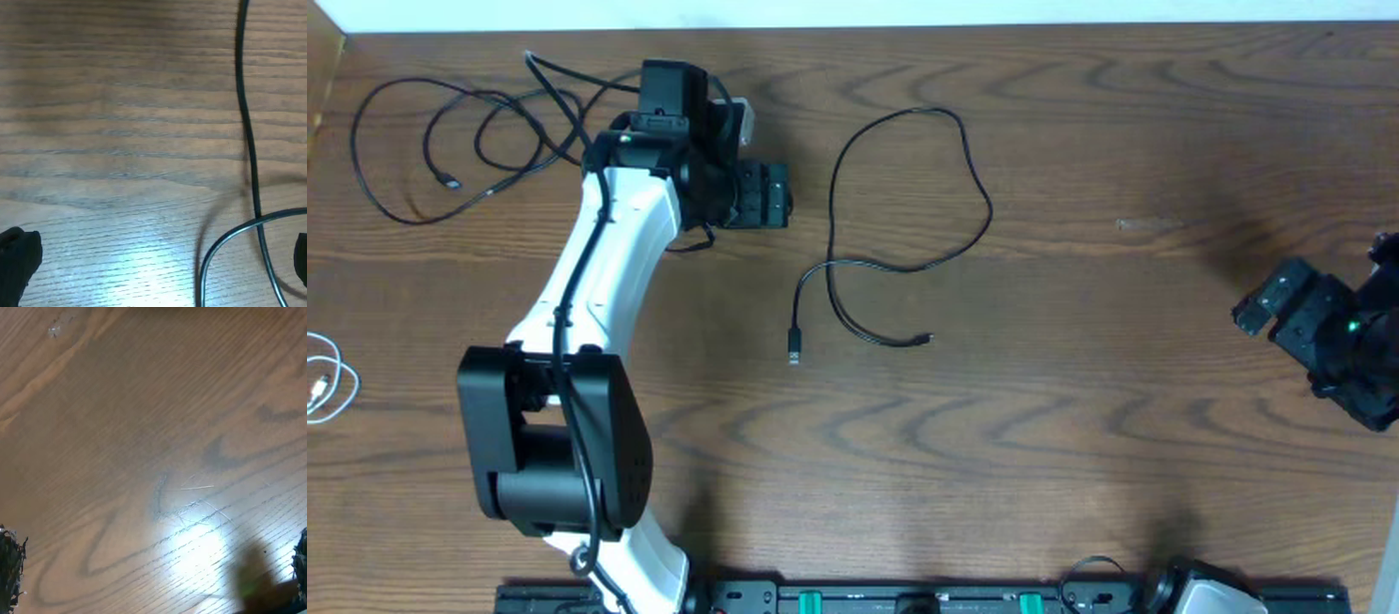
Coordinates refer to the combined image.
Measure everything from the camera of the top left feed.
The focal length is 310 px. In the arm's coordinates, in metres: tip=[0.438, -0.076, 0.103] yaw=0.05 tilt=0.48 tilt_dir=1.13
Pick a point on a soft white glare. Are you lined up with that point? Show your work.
Soft white glare: at (135, 250)
Spot straight below the gripper: (129, 183)
Offset right in the picture: about 0.004 m
Offset up in the picture: about -0.046 m
Picture right, in the arm's axes = (cos(yaw), sin(yaw)) = (cos(0.05), sin(0.05)) = (0.999, 0.050)
Picture up, in the arm's axes = (-sin(yaw), cos(yaw)) = (-0.050, 0.999)
Move = offset right * picture right + offset up * picture up = 0.004 * (0.999, 0.050) + (-0.046) * (-0.050, 0.999) = (0.006, -0.046) m
Target = tip + move = (0.438, -0.076) + (0.006, -0.046) = (0.444, -0.122) m
Length of the move = sqrt(0.006^2 + (-0.046)^2) = 0.046 m
Lined up (within 0.02 m)? 0.046 >= 0.02, so no
